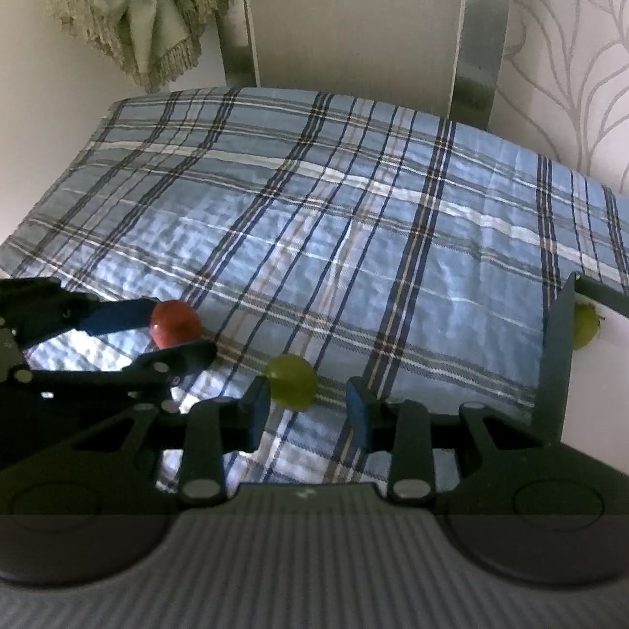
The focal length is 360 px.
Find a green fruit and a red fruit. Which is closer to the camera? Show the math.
Green fruit: at (292, 376), depth ≈ 16.5 cm
Red fruit: at (176, 324), depth ≈ 18.6 cm
Depths: 16.5 < 18.6
Closer: green fruit
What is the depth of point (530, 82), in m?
0.338
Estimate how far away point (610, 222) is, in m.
0.253
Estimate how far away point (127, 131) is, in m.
0.384
